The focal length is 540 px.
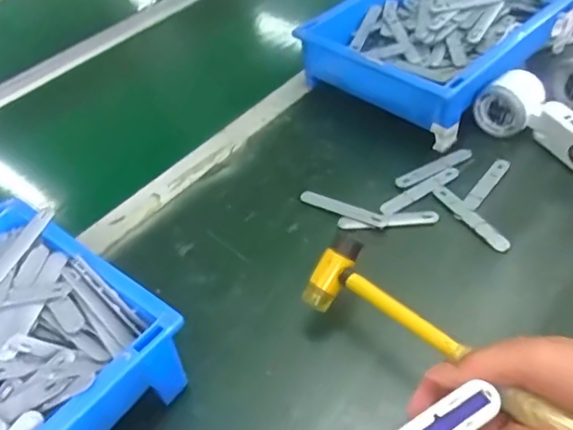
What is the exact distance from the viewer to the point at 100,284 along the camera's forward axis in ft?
1.305

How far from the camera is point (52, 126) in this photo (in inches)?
86.39

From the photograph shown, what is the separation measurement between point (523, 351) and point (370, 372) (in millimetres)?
131

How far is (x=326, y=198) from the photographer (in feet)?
1.796

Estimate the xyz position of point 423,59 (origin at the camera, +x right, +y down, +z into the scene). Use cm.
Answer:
(15.5, -17.6, 61.1)

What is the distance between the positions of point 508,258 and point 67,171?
2.229 m

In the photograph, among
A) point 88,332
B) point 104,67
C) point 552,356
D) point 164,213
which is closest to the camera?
point 552,356

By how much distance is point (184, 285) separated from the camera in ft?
1.622

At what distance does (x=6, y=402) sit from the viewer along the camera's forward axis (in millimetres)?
340

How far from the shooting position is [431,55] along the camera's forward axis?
24.13 inches

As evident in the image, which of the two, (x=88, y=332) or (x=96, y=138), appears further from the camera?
(x=96, y=138)

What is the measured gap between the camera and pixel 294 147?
23.95 inches

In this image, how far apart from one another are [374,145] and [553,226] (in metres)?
0.198

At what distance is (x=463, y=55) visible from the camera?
0.602 metres

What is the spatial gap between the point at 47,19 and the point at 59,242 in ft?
3.140

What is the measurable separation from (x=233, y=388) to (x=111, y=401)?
91 millimetres

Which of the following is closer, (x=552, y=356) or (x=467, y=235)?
(x=552, y=356)

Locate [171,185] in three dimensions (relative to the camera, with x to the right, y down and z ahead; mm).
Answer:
(-124, -32, 581)

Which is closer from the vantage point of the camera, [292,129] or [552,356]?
[552,356]

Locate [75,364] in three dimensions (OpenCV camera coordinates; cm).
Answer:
(-13.9, 9.8, 35.5)

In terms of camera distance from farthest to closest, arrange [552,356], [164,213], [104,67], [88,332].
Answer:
[104,67] → [164,213] → [88,332] → [552,356]

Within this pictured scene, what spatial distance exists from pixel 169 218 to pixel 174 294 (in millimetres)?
93

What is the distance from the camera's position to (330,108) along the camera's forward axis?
63.4cm
